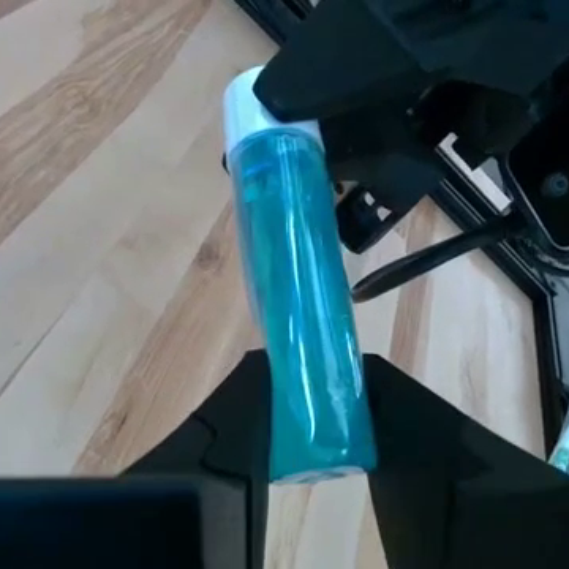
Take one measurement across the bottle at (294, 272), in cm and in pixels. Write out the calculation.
Actual size ~ 1.8 cm
Edges: (246, 279), (343, 266)
Size in pixels = sqrt((343 - 246)**2 + (279 - 266)**2) = 98 px
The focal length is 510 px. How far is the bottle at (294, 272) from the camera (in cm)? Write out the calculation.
Distance = focal length * actual size / size in pixels = 510 * 1.8 / 98 = 9.4 cm
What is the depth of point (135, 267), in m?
0.294
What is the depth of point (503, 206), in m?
0.691
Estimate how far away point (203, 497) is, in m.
0.036
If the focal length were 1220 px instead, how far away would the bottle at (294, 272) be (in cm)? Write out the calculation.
Distance = focal length * actual size / size in pixels = 1220 * 1.8 / 98 = 22.4 cm
